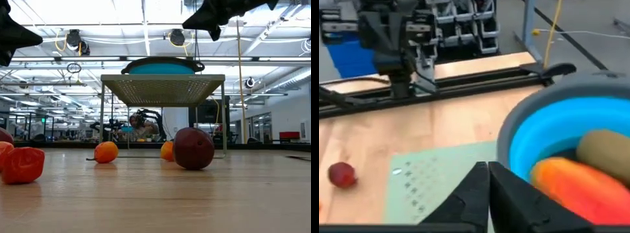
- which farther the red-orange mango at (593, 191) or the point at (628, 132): the point at (628, 132)
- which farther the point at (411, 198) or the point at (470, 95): the point at (470, 95)
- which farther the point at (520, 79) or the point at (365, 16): the point at (520, 79)
